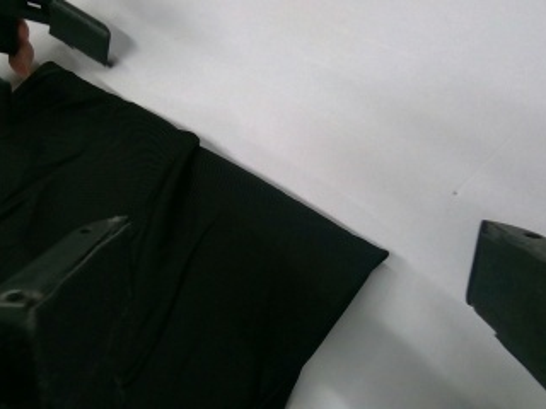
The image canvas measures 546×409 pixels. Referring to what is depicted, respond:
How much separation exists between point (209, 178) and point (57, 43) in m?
0.211

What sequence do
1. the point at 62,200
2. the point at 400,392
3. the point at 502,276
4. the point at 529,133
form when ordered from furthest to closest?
1. the point at 62,200
2. the point at 529,133
3. the point at 400,392
4. the point at 502,276

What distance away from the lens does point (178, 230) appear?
0.516ft

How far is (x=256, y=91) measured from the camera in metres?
0.186

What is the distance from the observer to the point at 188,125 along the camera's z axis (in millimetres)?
191

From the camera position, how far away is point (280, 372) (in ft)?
0.393

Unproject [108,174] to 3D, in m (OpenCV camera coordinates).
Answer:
(-0.083, -0.015, 0.185)

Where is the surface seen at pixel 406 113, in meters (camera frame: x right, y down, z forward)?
(0.054, -0.037, 0.151)

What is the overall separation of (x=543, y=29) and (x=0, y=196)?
0.885 feet

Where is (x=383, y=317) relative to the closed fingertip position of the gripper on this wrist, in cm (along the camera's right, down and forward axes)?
(3.0, 3.0, 0.7)

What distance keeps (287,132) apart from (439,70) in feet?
0.222

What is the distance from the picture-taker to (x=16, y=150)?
209mm

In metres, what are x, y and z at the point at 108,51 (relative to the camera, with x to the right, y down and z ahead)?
(-0.106, -0.098, 0.235)

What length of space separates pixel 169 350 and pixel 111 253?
75 millimetres

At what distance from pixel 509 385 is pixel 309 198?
0.085 meters

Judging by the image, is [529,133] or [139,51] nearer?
[529,133]

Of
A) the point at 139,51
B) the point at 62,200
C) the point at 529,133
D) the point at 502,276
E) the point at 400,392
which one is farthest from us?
the point at 139,51

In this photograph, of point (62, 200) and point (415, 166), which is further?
point (62, 200)

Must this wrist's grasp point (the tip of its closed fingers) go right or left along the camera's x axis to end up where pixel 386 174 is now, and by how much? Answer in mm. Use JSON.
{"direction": "right", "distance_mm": 37}

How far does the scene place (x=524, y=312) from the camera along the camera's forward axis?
0.075 m

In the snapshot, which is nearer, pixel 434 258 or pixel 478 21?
pixel 434 258

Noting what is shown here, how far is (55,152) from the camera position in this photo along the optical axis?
202 mm

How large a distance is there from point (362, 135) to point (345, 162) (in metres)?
0.014

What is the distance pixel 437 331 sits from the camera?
0.113m

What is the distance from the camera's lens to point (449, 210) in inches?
5.05

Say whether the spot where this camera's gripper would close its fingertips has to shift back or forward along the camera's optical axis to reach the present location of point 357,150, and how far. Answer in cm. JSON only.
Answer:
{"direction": "forward", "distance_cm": 3.8}

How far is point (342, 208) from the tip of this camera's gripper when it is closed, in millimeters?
36
